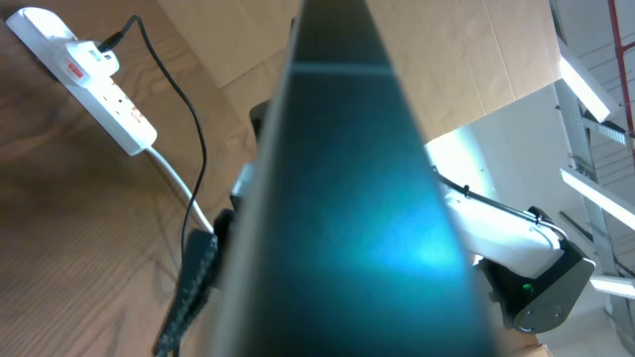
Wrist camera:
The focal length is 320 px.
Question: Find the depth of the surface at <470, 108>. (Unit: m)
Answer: 0.84

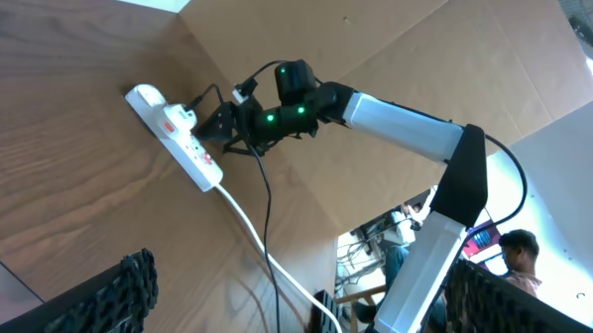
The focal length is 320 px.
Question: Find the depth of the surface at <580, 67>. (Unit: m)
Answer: 0.76

